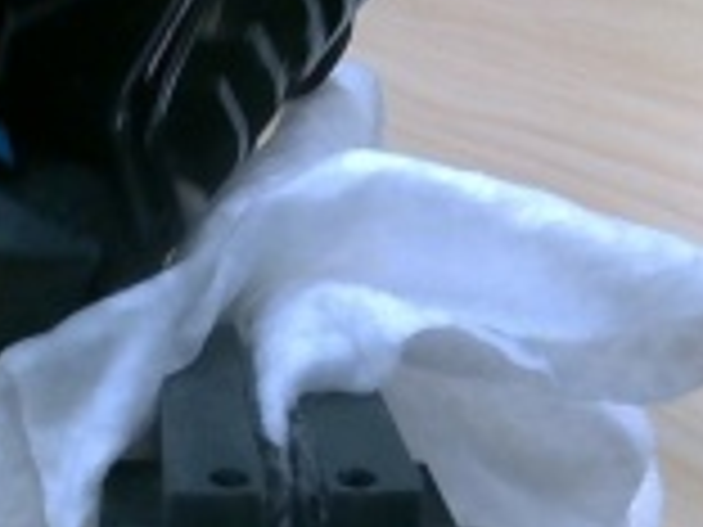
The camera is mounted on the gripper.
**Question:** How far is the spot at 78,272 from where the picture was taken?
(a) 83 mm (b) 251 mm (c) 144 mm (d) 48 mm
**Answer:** (a)

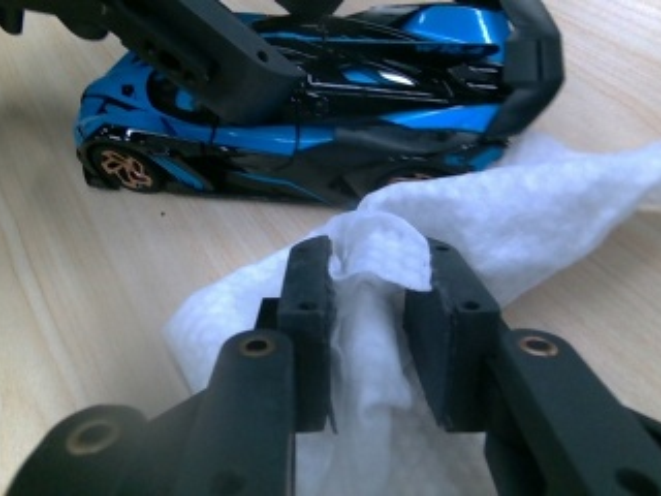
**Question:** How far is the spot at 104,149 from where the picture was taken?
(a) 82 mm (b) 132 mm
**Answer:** (b)

